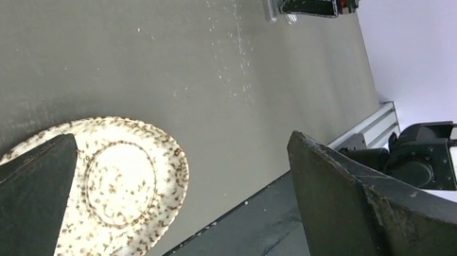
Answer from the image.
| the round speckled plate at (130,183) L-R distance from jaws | Left by 3.9 centimetres. |
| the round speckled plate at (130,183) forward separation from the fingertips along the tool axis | 5.1 centimetres. |
